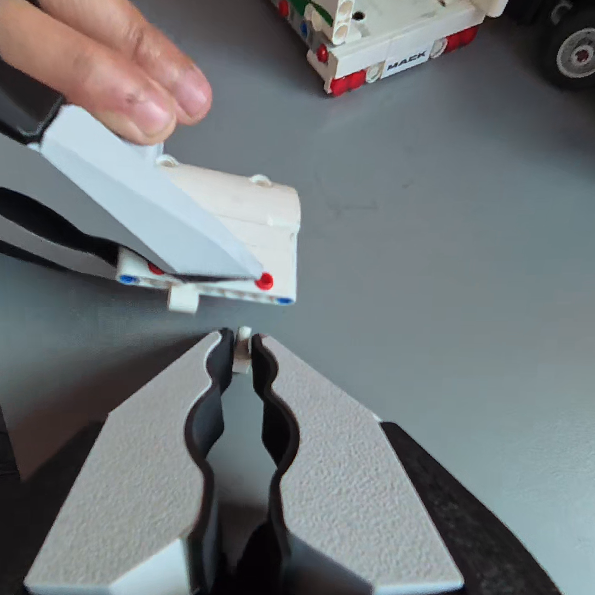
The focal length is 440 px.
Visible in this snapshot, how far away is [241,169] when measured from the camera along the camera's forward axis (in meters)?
0.189

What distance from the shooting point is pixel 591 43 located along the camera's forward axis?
0.212 m

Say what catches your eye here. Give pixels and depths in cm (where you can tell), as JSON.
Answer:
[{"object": "grey table", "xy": [462, 312], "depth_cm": 17.4}, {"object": "small white pin", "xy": [241, 352]}]

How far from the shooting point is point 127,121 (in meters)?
0.121

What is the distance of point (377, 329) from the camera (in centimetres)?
16.7

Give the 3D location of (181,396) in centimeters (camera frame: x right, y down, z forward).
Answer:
(-2.7, 2.3, 9.7)

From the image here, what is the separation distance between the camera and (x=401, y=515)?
71 mm

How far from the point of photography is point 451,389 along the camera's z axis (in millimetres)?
160

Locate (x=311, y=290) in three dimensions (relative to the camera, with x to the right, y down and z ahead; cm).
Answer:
(0.4, -0.1, 17.0)

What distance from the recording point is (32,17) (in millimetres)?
109

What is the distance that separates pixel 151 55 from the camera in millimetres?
130
